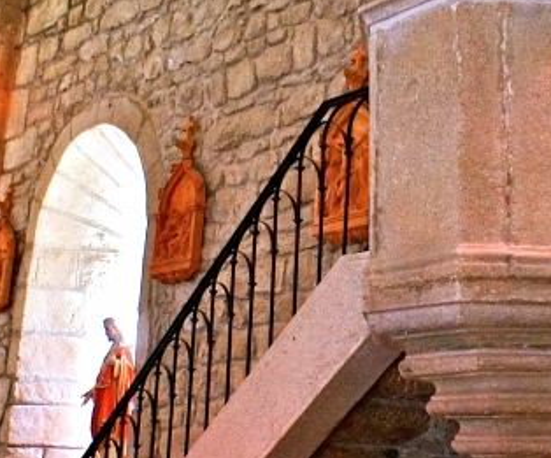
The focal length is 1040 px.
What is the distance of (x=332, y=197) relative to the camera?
4.48m

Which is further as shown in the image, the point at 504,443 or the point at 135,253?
the point at 135,253

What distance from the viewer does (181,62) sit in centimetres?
586

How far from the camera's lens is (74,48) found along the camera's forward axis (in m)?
6.84

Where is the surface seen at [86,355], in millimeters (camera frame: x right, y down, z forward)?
(-1288, 862, 6995)

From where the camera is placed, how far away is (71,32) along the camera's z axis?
22.7ft

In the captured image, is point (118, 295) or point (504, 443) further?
point (118, 295)

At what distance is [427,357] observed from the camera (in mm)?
2849

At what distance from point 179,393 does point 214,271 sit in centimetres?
163

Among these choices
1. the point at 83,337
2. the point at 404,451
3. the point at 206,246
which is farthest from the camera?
the point at 83,337

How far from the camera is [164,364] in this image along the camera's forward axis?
5445mm

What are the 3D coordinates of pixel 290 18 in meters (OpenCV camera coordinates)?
(0.07, -1.04, 5.18)

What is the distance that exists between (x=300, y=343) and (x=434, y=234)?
76 centimetres

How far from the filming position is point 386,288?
9.30 ft

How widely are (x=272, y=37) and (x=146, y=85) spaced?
3.69ft

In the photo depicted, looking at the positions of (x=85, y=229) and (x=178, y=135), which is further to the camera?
(x=85, y=229)

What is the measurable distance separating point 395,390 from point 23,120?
449 cm

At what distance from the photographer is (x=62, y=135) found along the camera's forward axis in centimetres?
673

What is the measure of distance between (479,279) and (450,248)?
113mm

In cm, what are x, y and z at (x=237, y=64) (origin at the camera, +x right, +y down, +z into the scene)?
(-20, -86, 545)

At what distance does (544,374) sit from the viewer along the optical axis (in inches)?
109

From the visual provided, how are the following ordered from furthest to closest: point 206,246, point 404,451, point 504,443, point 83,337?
point 83,337
point 206,246
point 404,451
point 504,443

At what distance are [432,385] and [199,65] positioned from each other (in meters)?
3.05
